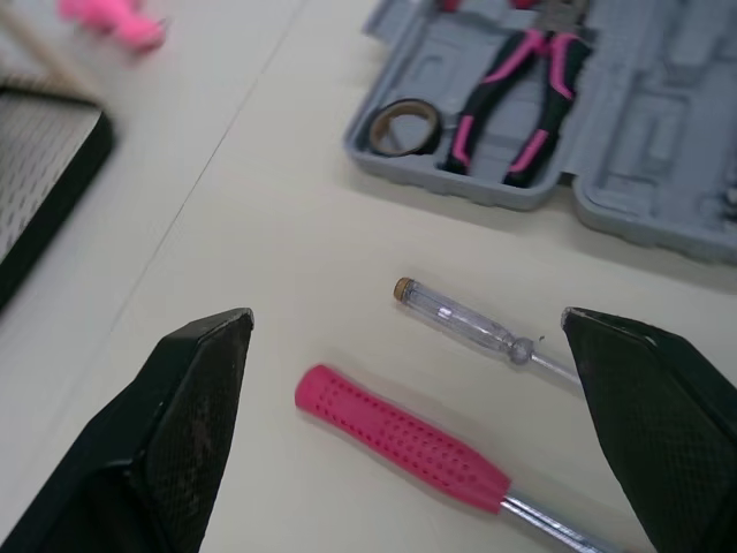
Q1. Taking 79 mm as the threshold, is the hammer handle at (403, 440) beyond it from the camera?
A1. Yes.

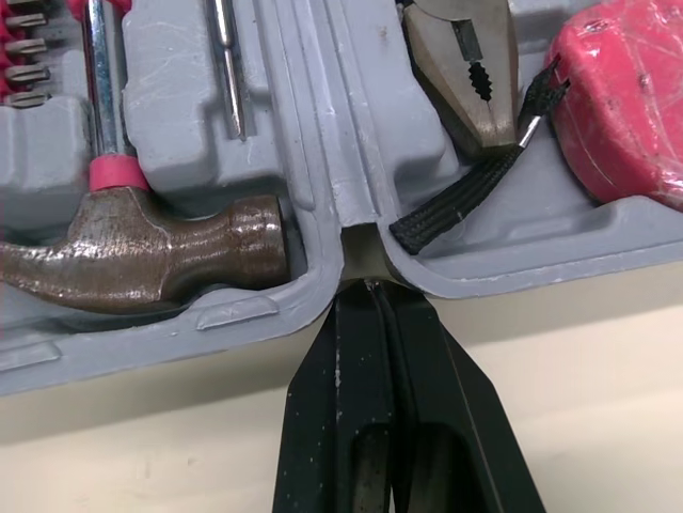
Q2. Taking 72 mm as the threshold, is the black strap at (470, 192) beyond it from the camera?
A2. Yes.

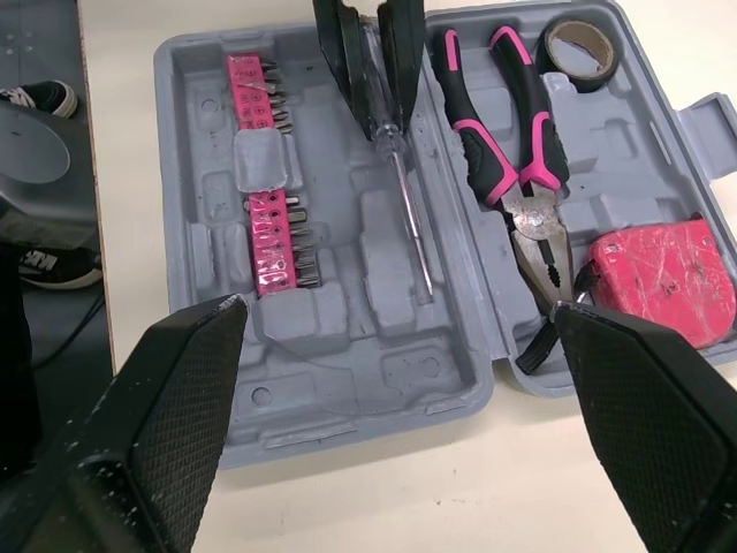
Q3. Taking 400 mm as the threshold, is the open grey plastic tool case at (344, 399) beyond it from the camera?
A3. No.

